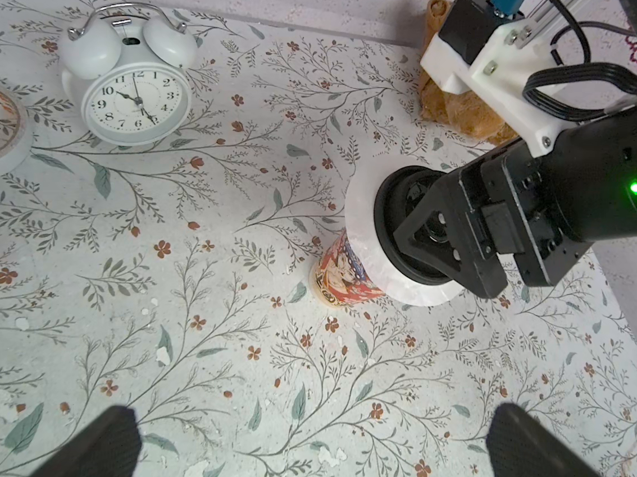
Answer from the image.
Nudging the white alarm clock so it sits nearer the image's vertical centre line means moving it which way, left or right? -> right
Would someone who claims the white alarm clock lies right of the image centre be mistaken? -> yes
